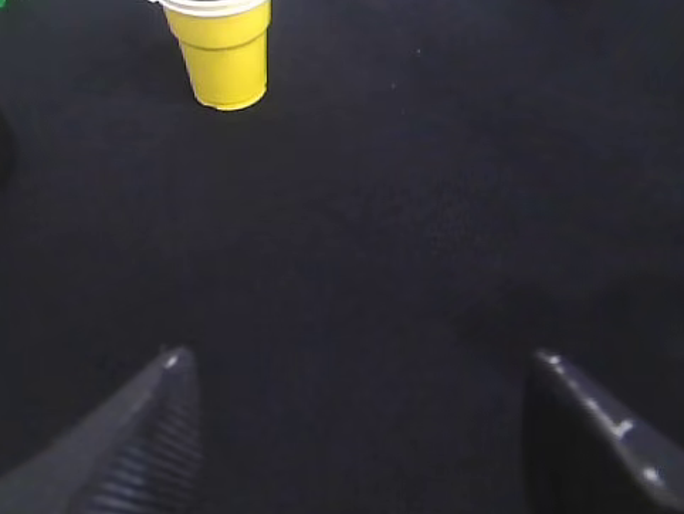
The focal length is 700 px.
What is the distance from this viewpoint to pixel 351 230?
376 mm

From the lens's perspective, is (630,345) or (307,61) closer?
(630,345)

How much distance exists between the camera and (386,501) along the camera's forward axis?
11.22 inches

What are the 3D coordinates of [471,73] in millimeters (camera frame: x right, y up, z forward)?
(88, 124, 467)

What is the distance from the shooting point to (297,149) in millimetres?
418

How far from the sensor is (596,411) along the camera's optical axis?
0.090m

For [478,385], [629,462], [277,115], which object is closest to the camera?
[629,462]

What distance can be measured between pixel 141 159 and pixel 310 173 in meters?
0.102

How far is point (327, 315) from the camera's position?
0.341m

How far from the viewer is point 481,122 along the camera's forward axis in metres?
0.433

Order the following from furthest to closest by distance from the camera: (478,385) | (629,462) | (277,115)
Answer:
(277,115) → (478,385) → (629,462)

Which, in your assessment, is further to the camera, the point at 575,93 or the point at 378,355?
the point at 575,93

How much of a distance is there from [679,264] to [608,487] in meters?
0.312

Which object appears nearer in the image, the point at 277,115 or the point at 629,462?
the point at 629,462

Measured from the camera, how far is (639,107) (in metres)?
0.441

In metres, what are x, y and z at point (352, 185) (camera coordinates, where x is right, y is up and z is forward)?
(0.006, 0.041, 0.398)

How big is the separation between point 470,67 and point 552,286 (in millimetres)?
188

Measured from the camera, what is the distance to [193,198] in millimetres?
392

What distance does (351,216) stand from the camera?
1.256 ft

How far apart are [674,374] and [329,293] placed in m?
0.162

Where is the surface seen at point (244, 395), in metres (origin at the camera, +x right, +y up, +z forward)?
(-0.043, -0.061, 0.314)

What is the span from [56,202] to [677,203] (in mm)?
346

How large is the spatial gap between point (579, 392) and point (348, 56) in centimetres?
41.9
